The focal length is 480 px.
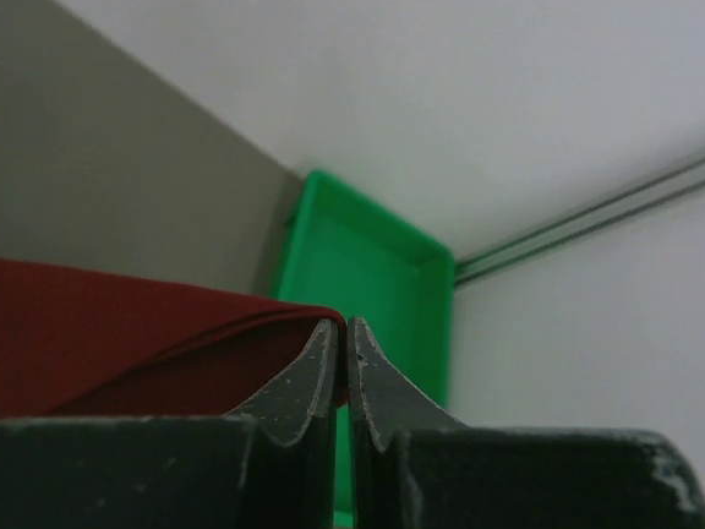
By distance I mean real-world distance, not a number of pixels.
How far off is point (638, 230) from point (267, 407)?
0.548 meters

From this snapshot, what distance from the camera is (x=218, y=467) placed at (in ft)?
0.104

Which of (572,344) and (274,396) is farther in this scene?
(572,344)

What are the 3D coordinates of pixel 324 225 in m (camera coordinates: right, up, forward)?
(-0.037, 0.052, 0.649)

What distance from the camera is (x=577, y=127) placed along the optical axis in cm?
49.2

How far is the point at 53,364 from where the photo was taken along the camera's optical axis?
15.0 centimetres

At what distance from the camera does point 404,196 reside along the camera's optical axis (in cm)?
63.1

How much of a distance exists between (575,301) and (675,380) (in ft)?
0.464

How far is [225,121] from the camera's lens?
601mm

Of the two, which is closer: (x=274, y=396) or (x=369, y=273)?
(x=274, y=396)

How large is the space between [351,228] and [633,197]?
13.45 inches

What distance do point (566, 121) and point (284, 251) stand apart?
13.34 inches

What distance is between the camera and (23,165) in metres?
0.447

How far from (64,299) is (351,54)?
16.10 inches

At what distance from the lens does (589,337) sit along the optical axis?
502 mm

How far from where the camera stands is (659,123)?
46.6 centimetres

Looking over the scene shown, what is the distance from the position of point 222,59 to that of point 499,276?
0.442 m

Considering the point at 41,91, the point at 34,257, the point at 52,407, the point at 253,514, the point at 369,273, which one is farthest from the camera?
the point at 369,273

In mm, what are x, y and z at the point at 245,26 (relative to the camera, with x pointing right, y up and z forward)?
(-110, 245, 491)

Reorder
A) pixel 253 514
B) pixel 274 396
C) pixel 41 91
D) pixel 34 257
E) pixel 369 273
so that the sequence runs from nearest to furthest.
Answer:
pixel 253 514 < pixel 274 396 < pixel 34 257 < pixel 41 91 < pixel 369 273

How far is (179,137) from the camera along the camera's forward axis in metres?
0.562

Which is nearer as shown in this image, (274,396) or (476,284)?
(274,396)

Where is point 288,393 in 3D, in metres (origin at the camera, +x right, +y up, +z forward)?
(-0.012, -0.024, 0.089)
